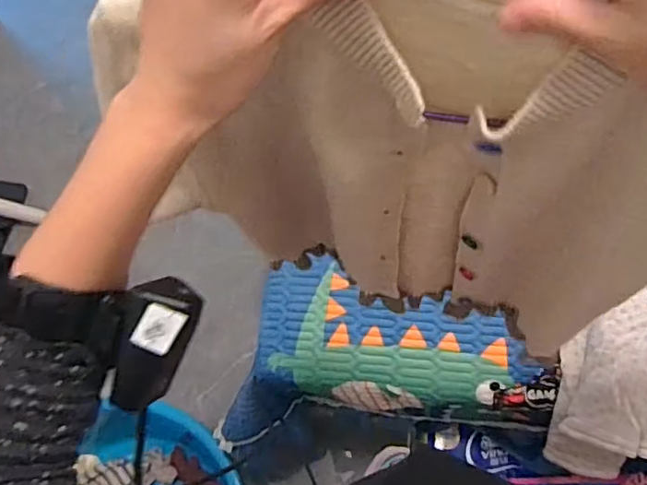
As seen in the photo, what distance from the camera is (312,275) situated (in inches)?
40.40

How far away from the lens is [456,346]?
0.938 m

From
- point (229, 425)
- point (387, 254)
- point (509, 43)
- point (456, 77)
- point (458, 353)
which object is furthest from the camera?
point (229, 425)

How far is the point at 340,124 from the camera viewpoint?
358 millimetres

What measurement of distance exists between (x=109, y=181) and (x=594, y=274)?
317 mm

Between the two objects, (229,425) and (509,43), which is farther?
(229,425)

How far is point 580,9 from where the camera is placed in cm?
24.4

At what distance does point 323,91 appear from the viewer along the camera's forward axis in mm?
341

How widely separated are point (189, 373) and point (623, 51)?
1447 millimetres

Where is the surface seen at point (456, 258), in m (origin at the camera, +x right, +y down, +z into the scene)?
(0.116, 0.014, 0.504)

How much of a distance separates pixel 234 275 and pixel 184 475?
492 millimetres

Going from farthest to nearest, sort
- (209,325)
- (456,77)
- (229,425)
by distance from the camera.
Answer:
(209,325) > (229,425) > (456,77)

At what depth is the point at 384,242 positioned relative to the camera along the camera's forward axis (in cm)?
48.0

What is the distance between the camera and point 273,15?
0.283 meters

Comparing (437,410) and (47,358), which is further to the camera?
(437,410)

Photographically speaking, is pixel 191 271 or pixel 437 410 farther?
pixel 191 271

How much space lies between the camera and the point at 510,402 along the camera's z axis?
35.94 inches

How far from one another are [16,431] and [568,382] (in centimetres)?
78.6

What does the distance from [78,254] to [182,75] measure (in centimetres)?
10.0

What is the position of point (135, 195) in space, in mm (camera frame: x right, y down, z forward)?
(-90, -23, 299)

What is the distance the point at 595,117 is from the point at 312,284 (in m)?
0.759

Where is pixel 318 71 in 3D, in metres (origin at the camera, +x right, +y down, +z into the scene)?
(-0.002, -0.094, 0.331)

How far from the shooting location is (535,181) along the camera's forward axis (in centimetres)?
35.8
